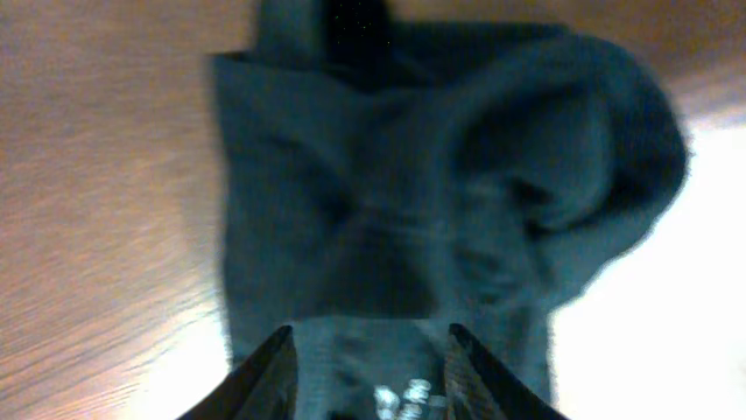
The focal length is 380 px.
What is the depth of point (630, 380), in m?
0.201
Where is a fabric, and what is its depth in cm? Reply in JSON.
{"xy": [457, 155], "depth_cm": 15.6}
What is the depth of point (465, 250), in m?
0.158
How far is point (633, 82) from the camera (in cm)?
15.3
